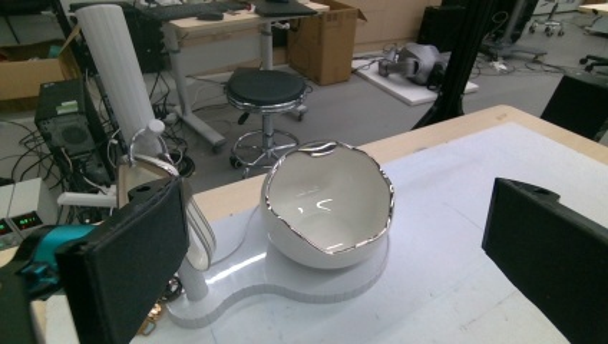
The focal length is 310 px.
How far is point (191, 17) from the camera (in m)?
1.277
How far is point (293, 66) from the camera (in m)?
2.673
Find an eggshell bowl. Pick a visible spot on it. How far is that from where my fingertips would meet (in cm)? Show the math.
Where the fingertips would meet: pixel (330, 192), depth ≈ 11.4 cm
Eggshell bowl: pixel (329, 202), depth ≈ 36.9 cm
Ahead = object depth - fingertip depth = 36.9 - 11.4 = 25.5 cm
Right of the fingertips ≈ 2.0 cm
Down from the fingertips ≈ 2.9 cm
Straight-line distance = √(ahead² + right² + down²) = √(25.5² + 2.0² + 2.9²) = 25.7 cm
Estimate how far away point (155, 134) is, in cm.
18.2
